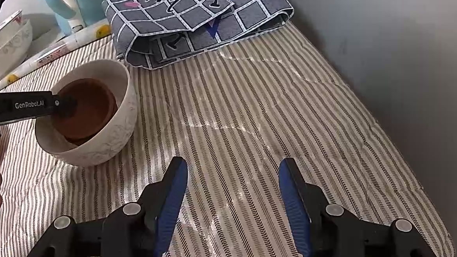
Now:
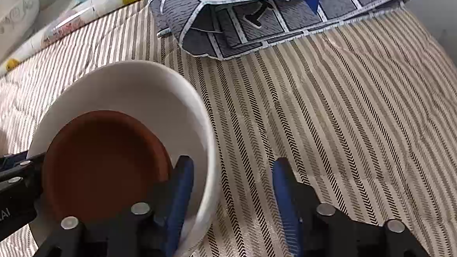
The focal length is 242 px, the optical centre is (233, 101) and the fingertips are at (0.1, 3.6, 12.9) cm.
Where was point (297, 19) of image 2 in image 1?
[201, 42]
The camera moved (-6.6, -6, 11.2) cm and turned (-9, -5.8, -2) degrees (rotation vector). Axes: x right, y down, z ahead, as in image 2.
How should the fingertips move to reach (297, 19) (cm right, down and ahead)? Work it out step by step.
Match in image 1: (201, 42)
Lens distortion: too large to triangulate
Depth ≈ 20.0 cm
Right of the camera ≈ 5.7 cm
Down from the camera ≈ -7.3 cm
Offset = (right, down, depth) − fingertips = (5.7, -7.3, 20.0) − (0.1, 3.6, 12.9) = (5.6, -10.9, 7.1) cm
Between the fingers? no
